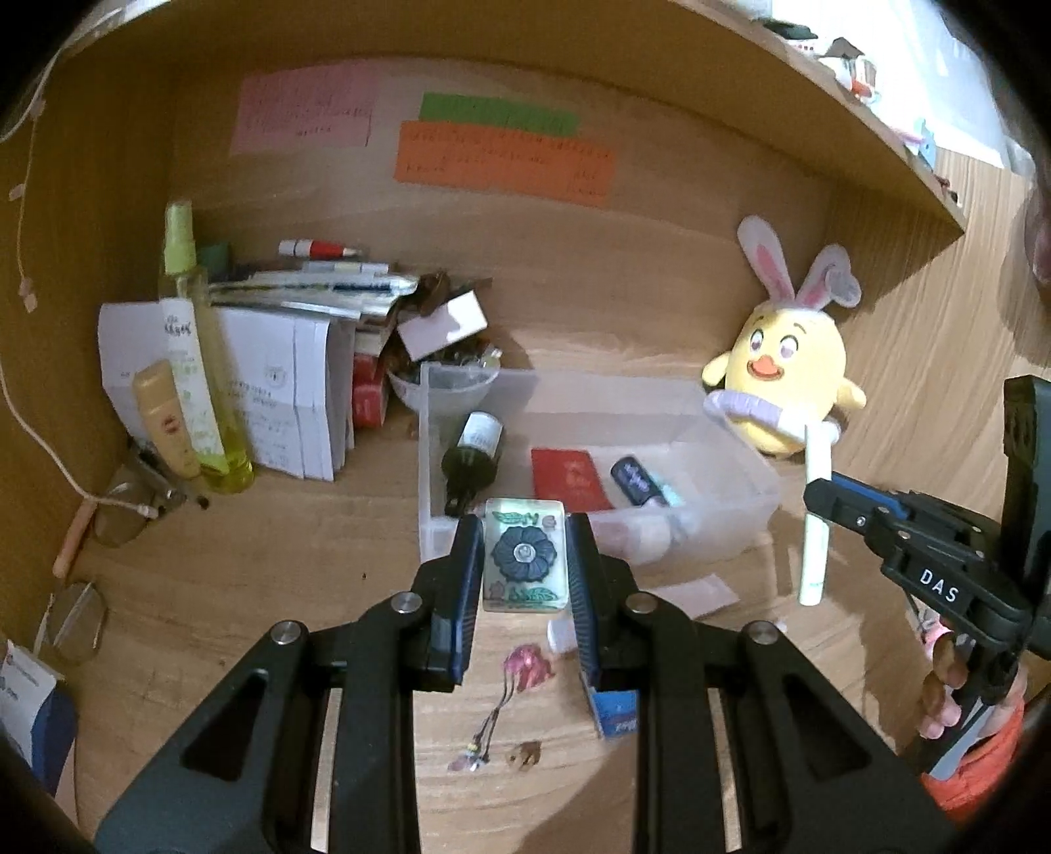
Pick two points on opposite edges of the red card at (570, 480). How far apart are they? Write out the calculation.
Actual span ≈ 5.7 cm
Edge pixels: (532, 480), (600, 480)
Apparent span = 600 − 532 = 68 px
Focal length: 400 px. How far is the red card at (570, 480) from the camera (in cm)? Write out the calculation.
Depth = focal length × actual span / apparent span = 400 × 5.7 / 68 = 33.5 cm
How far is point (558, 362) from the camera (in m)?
0.46
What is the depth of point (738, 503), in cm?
23.7
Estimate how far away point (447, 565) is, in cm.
9.1
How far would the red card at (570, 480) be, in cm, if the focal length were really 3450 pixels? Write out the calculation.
Depth = focal length × actual span / apparent span = 3450 × 5.7 / 68 = 289.2 cm
